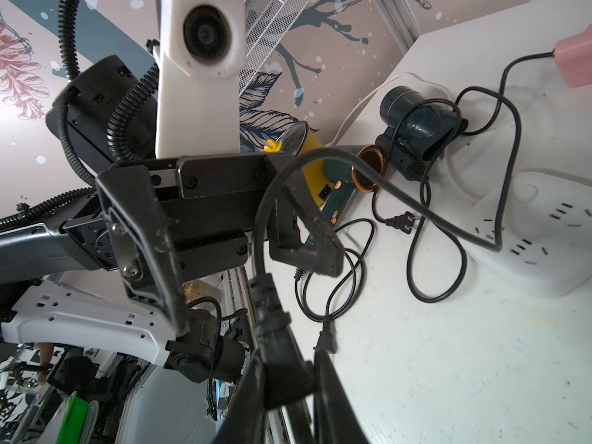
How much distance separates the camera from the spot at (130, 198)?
4.0 inches

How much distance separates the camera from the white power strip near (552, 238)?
8.6 inches

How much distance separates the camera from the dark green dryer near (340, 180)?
18.3 inches

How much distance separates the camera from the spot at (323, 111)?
26.5 inches

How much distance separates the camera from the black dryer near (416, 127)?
15.0 inches

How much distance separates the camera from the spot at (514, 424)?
8.0 inches

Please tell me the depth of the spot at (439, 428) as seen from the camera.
9.2 inches

